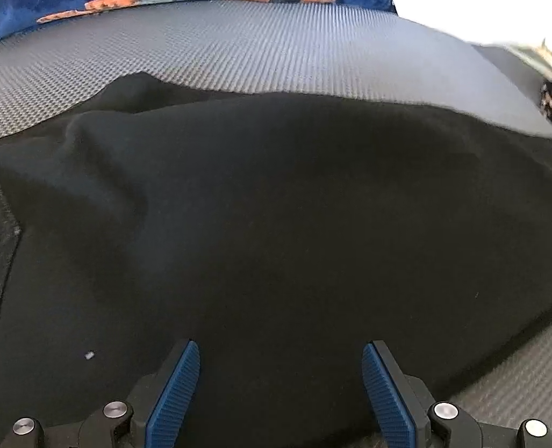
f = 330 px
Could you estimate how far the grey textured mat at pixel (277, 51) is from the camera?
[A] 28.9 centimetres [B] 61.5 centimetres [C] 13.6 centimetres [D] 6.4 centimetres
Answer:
[A]
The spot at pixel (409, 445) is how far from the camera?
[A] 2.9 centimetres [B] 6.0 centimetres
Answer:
[B]
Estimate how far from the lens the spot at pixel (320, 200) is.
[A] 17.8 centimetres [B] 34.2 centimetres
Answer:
[A]
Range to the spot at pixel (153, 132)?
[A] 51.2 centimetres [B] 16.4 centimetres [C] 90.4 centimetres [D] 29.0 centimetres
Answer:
[B]
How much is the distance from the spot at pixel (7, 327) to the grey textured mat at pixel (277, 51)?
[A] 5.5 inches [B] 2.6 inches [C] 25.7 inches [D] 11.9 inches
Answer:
[D]
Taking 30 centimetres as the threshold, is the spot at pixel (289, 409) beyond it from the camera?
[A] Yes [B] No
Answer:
[B]
